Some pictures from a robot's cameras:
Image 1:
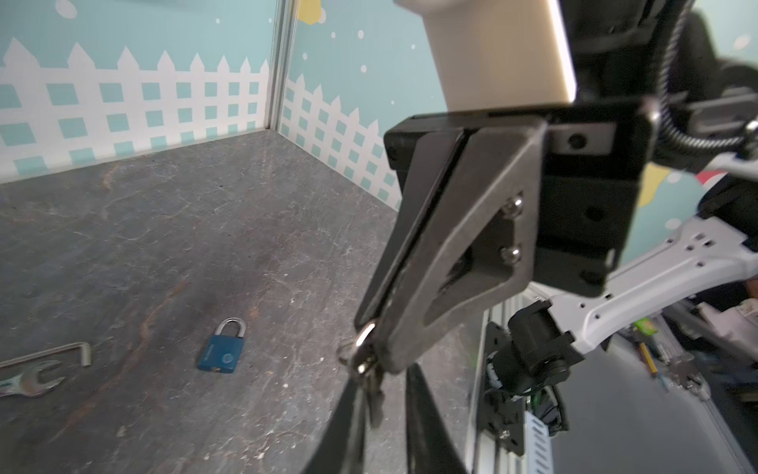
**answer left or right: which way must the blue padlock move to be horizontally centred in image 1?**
right

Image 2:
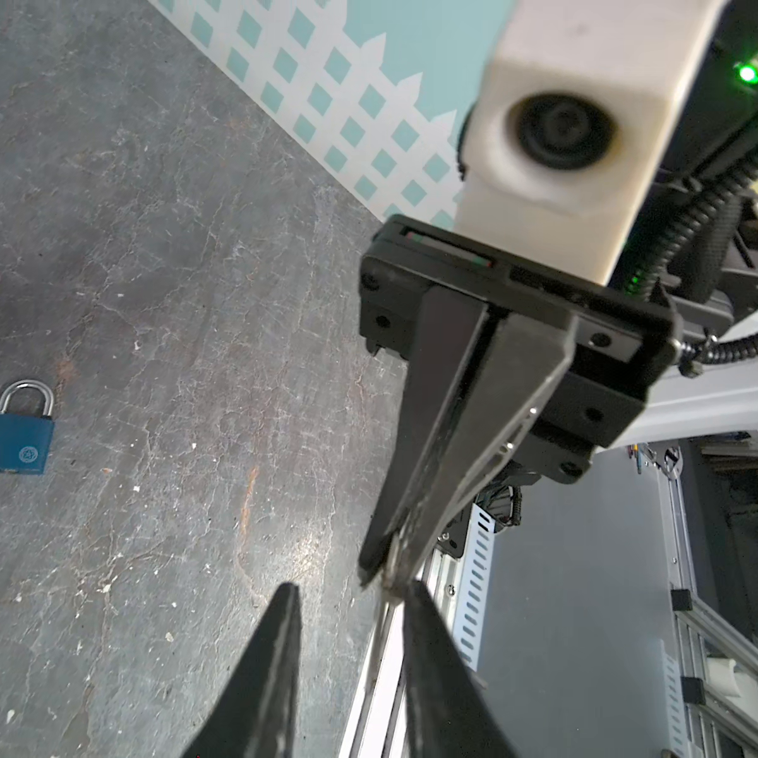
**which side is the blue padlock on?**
left

